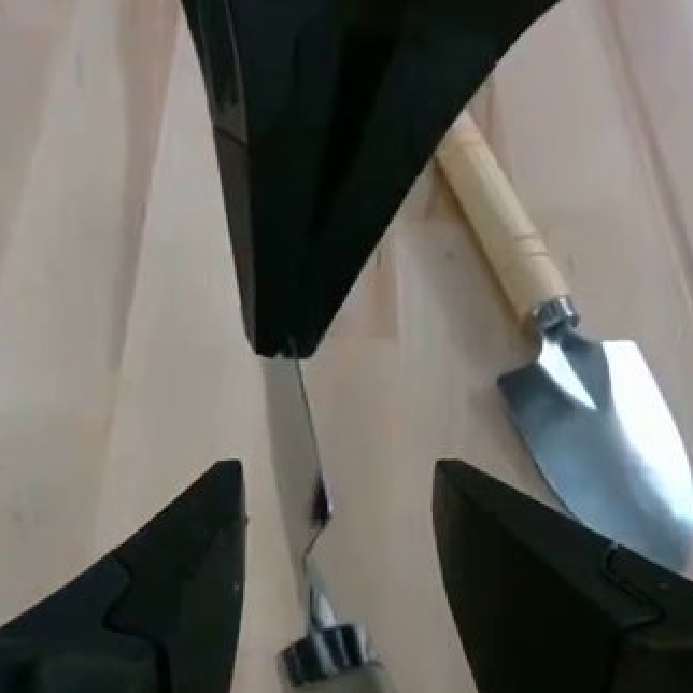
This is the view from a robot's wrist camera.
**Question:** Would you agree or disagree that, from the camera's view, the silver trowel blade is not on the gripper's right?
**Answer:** Disagree

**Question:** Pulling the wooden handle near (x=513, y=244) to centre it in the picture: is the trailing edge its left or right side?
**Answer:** Right

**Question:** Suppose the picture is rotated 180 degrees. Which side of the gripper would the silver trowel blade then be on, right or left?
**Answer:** Left

